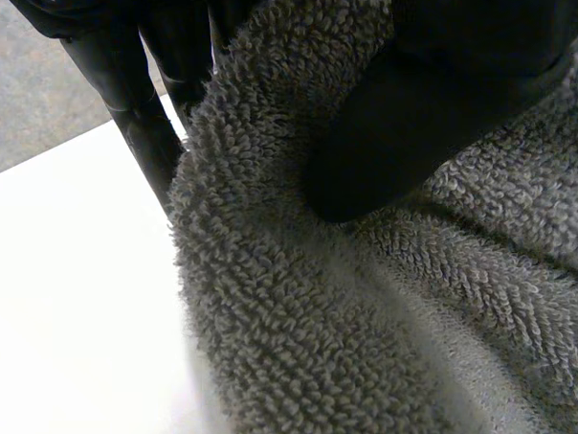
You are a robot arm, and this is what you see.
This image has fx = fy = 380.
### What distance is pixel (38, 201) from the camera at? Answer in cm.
Around 44.3 centimetres

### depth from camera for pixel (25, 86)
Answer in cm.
Around 53.6 centimetres

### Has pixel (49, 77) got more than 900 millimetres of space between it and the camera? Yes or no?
No

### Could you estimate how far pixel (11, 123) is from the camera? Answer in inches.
Around 21.6 inches

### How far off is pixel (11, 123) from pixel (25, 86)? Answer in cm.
Around 5.7 centimetres

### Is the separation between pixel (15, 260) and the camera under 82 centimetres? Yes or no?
Yes

